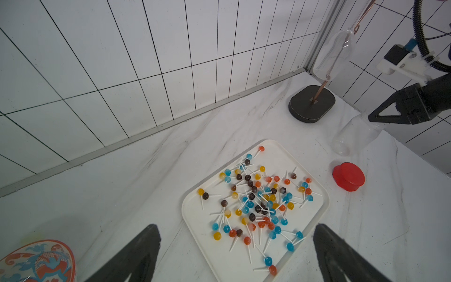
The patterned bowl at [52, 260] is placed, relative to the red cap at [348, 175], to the left in this shot.
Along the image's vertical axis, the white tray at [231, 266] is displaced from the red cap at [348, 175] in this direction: down.
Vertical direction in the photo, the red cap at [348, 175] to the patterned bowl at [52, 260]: down.
